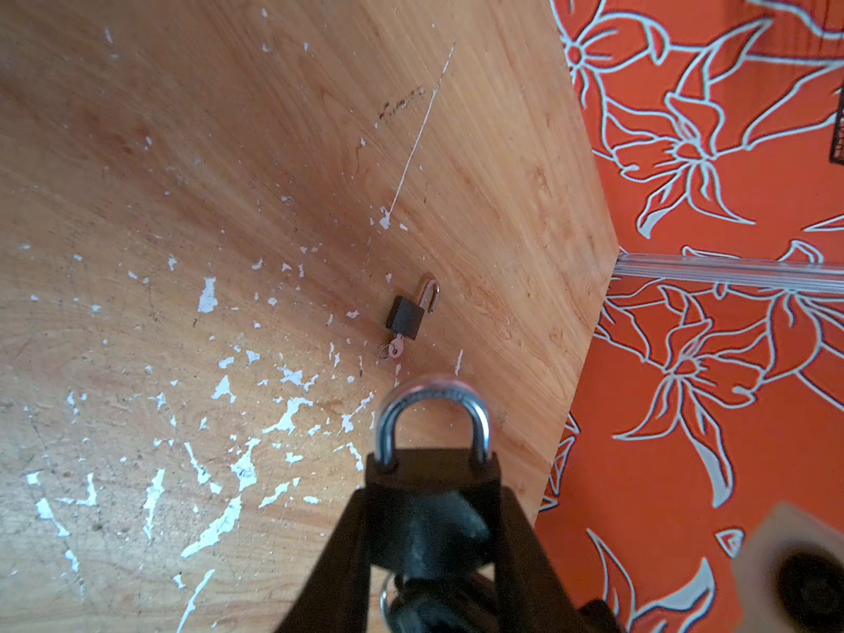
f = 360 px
How wide does the padlock at [433, 491] measure (meters)?
=> 0.033
Can you estimate how long the padlock at [433, 491] is (meters)?
=> 0.049
What's the camera depth reading for the padlock at [433, 491] (meters)?
=> 0.083
